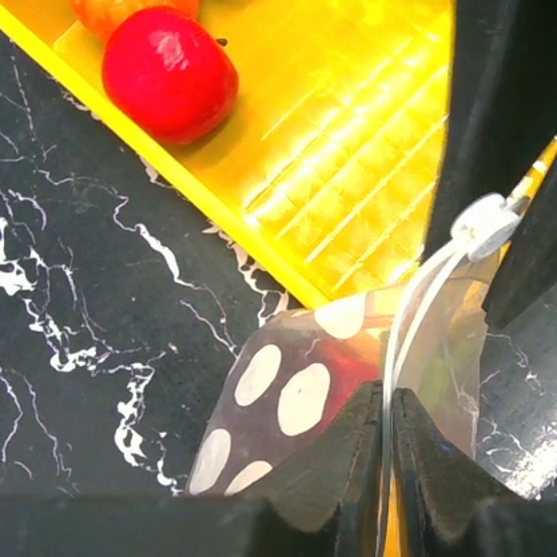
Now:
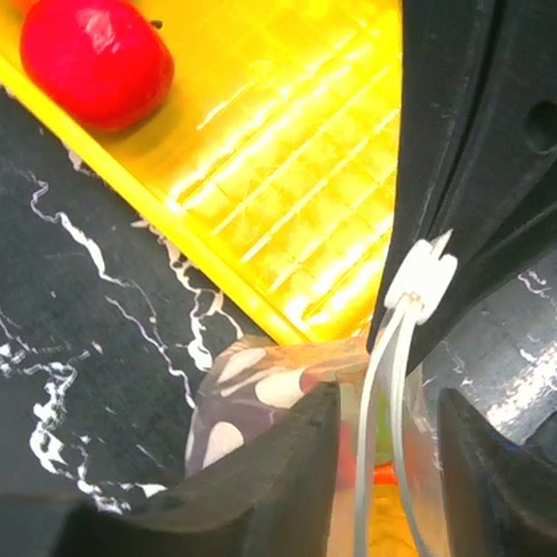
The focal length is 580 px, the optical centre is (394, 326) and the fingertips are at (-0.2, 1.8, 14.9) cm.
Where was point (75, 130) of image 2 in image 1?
[150, 144]
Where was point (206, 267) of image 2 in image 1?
[271, 268]
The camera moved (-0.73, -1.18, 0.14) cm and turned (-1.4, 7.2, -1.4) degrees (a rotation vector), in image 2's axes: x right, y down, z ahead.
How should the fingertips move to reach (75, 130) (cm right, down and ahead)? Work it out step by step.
Same point in image 1: (150, 144)
Lens distortion: small
With the camera's turn undone = (150, 144) rotated by (1.4, -7.2, 1.4) degrees = (62, 109)
Shift in y = 109 - 130 = -21 px
Pixels from centre = 109 - 326 = -217 px
Depth = (focal length * move down - pixels from centre * move ahead) / shift = (580 * (-1.18) - (-217) * 0.14) / (-21) = (-684.4 - (-30.38)) / (-21) = -654.02 / (-21) = 31.1 cm
Right of the camera ~ -17.3 cm
Down from the camera ~ -10.7 cm
Offset = (right, down, depth) - fingertips = (-17.3, -10.7, 31.1) - (-0.2, 1.8, 14.9) = (-17.1, -12.5, 16.2) cm
Would the fingertips close on that exact spot? no
